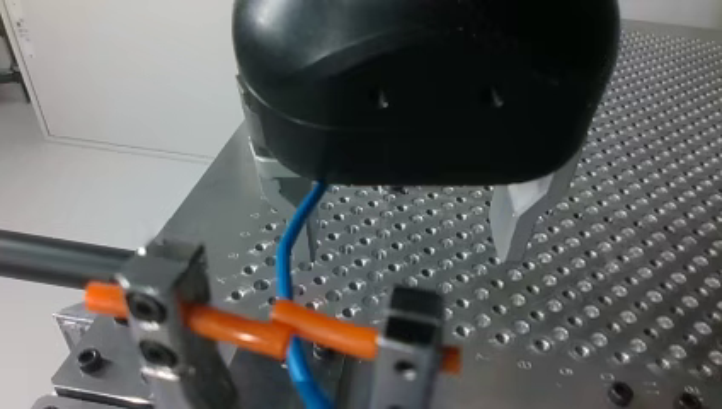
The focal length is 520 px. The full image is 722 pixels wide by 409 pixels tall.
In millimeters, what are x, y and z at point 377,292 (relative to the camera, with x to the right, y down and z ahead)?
(6, 40, 287)

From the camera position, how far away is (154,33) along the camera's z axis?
1338 millimetres

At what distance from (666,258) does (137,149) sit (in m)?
1.558

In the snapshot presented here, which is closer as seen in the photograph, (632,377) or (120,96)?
(632,377)

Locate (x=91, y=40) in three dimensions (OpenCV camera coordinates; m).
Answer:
(-0.735, -0.481, 1.385)

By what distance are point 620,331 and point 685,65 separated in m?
0.484

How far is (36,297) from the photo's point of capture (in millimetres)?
1144

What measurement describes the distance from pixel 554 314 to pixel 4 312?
1209mm

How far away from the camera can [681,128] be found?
18.97 inches

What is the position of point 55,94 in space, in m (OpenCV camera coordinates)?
(-0.907, -0.367, 1.511)

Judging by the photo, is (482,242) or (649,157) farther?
(649,157)

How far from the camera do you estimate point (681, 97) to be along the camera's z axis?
538 mm

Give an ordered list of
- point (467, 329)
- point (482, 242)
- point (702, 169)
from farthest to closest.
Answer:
point (702, 169) → point (482, 242) → point (467, 329)

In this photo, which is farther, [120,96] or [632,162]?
[120,96]

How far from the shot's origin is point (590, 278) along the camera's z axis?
1.014 ft

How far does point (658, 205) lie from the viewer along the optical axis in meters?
0.377

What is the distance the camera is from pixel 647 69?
59.9 centimetres

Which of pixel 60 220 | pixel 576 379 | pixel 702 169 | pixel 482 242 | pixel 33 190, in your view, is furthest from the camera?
pixel 33 190

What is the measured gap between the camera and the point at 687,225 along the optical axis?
36.0cm

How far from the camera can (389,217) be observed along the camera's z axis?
345mm

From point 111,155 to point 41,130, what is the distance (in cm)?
30.2

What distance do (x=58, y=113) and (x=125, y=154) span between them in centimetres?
22.1

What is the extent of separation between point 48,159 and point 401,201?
5.028 ft
